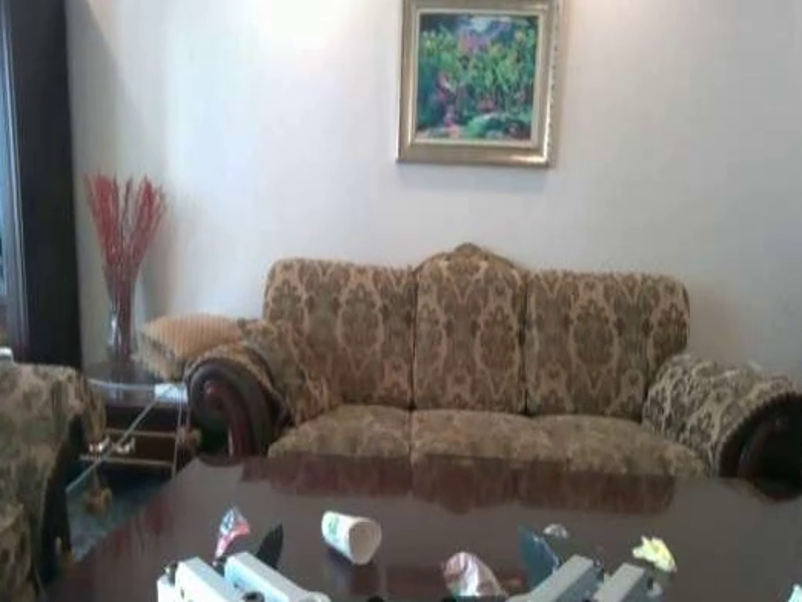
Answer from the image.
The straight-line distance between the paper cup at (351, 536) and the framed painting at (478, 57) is 2.26 m.
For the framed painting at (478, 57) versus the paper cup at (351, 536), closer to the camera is the paper cup.
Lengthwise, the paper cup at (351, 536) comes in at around 0.12 m.
